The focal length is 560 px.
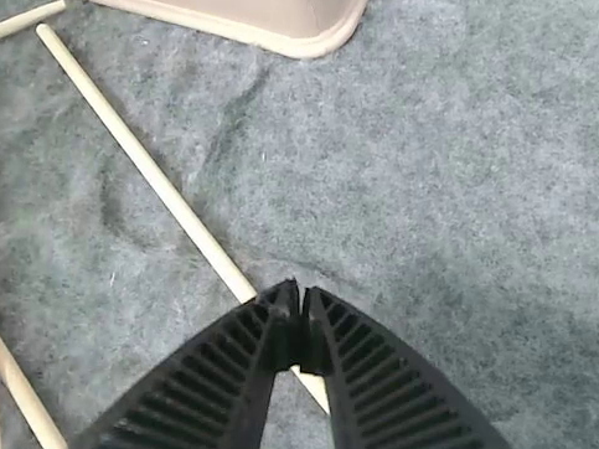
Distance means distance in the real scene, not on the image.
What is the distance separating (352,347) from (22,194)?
0.503ft

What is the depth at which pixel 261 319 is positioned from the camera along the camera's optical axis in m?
0.116

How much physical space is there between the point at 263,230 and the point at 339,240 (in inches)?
1.00

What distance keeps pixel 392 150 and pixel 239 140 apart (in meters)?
0.053

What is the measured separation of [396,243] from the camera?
171 millimetres

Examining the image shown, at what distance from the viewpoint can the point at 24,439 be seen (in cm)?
17.6

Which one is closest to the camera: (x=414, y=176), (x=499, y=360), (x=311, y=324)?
(x=311, y=324)

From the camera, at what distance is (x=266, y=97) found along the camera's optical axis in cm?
20.0

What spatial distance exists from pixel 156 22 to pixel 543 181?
0.158 m

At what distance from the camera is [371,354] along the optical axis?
103 mm

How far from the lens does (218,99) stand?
0.668 ft

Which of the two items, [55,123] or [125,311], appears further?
[55,123]

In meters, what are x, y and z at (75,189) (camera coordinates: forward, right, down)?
(0.204, -0.079, -0.013)

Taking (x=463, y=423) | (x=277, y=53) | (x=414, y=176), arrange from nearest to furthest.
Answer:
1. (x=463, y=423)
2. (x=414, y=176)
3. (x=277, y=53)

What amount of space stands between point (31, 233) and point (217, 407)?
140mm

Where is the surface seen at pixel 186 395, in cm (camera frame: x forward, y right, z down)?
(9.0, -1.8, 2.7)

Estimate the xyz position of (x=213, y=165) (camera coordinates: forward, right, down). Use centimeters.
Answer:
(19.5, -2.9, -2.0)

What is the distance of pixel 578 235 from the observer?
0.159 metres

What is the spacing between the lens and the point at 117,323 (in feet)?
0.600

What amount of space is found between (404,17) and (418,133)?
4.7 centimetres

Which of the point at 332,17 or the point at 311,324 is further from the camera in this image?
the point at 332,17

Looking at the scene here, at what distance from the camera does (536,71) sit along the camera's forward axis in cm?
17.9

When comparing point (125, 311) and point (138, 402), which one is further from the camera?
point (125, 311)
